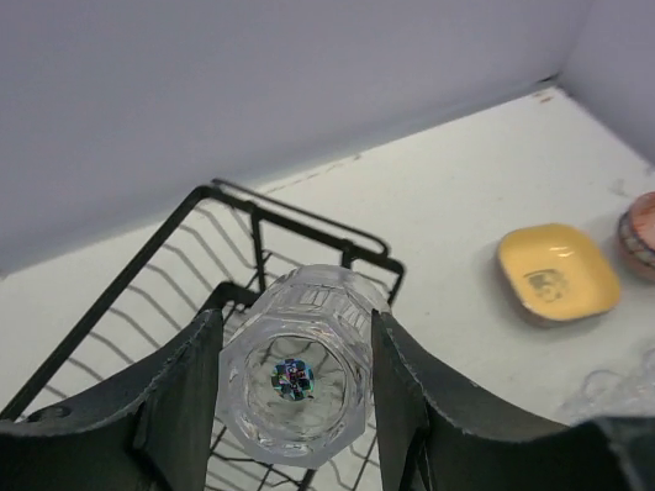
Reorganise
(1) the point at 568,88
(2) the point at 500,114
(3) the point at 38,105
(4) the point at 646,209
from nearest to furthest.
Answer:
1. (3) the point at 38,105
2. (4) the point at 646,209
3. (2) the point at 500,114
4. (1) the point at 568,88

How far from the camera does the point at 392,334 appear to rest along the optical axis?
0.124m

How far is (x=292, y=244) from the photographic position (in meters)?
0.699

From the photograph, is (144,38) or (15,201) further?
(15,201)

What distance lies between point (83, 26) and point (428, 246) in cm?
50.6

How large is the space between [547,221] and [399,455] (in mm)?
729

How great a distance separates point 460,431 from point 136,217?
72.7 cm

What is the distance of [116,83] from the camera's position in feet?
1.835

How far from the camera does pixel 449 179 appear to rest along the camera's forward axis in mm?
787

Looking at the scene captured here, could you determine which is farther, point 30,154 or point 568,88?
point 568,88

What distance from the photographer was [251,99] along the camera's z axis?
669mm

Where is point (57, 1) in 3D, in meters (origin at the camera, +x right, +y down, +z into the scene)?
(-0.264, -0.238, 0.470)

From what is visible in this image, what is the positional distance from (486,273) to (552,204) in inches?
7.29

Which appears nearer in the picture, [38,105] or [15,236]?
[38,105]

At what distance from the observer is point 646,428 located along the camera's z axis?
0.119 feet

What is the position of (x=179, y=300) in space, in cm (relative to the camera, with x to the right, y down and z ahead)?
(-19.9, 7.4, 64.1)

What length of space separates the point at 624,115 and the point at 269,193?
26.64 inches

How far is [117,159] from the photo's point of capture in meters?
0.637

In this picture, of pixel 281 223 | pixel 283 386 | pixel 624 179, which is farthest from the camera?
pixel 624 179

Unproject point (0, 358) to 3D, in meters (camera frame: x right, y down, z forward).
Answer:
(-0.409, 0.141, 0.585)

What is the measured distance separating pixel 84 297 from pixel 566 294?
0.653 m

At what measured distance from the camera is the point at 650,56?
2.703 ft

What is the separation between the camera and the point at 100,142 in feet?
1.988
